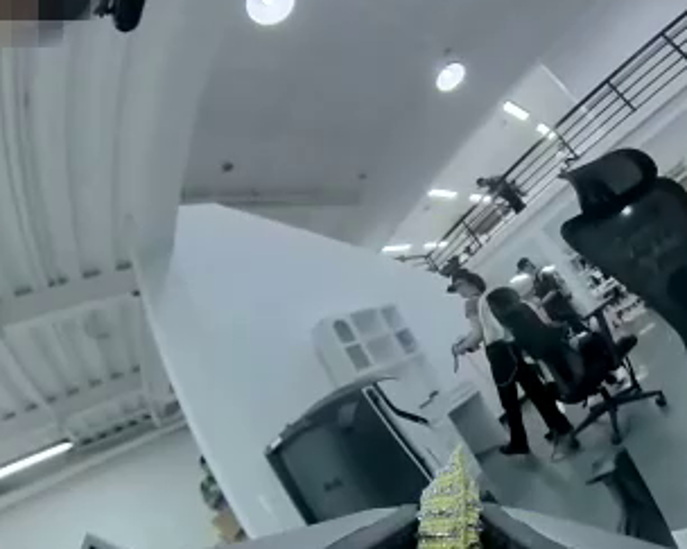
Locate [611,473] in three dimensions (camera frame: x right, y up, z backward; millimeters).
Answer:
(264, -199, -236)

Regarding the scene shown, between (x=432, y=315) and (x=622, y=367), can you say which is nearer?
(x=622, y=367)

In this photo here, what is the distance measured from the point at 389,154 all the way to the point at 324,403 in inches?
220.86

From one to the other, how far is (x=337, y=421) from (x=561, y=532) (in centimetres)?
145.3

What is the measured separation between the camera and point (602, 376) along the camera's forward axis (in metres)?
1.485

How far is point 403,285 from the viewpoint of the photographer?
14.140 ft

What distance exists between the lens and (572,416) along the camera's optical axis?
76.74 inches

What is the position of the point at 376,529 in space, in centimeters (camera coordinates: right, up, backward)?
(0.5, -6.7, -7.5)

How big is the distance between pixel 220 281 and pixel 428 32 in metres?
4.235

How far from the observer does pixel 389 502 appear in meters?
1.228

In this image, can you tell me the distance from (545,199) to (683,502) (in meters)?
5.296

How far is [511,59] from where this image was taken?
494.6 cm

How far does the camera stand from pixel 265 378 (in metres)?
2.676

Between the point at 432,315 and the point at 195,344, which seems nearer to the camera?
the point at 195,344

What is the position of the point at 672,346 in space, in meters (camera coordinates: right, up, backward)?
(2.627, -0.488, -1.896)

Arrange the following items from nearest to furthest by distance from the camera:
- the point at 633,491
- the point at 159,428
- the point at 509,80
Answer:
the point at 633,491
the point at 159,428
the point at 509,80

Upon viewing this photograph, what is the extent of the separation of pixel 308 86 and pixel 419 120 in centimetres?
202.7

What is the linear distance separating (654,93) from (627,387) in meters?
4.748

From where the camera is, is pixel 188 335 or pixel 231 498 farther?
pixel 188 335

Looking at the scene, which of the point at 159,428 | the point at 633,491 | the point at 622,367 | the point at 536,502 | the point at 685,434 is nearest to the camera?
the point at 633,491

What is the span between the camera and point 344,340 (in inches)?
119.02

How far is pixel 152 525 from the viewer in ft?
9.994

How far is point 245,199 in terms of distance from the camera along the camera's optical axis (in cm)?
570.6
